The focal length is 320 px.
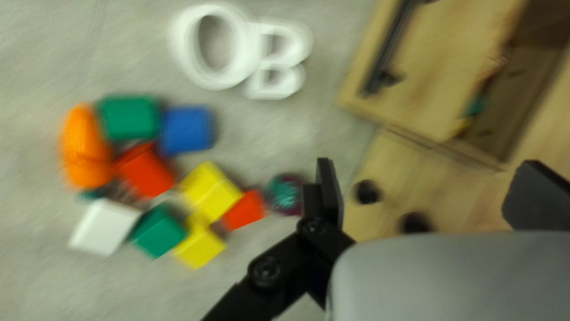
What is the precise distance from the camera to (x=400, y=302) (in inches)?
2.62

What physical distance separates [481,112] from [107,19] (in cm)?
41.4

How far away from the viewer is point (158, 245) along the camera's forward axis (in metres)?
0.310

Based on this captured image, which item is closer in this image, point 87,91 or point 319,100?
point 87,91

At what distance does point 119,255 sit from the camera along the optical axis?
333mm

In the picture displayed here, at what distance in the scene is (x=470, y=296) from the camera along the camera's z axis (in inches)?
2.59

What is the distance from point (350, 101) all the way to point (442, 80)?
3.97 inches

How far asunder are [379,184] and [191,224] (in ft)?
0.727

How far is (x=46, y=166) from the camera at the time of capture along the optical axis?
27.4 centimetres

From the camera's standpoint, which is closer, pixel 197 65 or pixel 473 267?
pixel 473 267

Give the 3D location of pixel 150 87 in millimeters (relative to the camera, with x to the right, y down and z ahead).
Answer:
(-119, -66, 282)

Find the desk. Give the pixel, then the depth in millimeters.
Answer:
(41, 60), 244 millimeters

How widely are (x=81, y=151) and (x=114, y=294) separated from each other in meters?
0.186

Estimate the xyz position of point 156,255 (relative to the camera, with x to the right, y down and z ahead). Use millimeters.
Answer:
(-127, 93, 314)

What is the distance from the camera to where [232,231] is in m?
0.380

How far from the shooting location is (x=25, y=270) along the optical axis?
0.983ft

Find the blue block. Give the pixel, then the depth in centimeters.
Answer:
(187, 130), 27.9 centimeters

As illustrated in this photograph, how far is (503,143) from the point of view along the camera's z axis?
1.201ft

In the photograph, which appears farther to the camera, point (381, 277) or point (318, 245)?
point (318, 245)
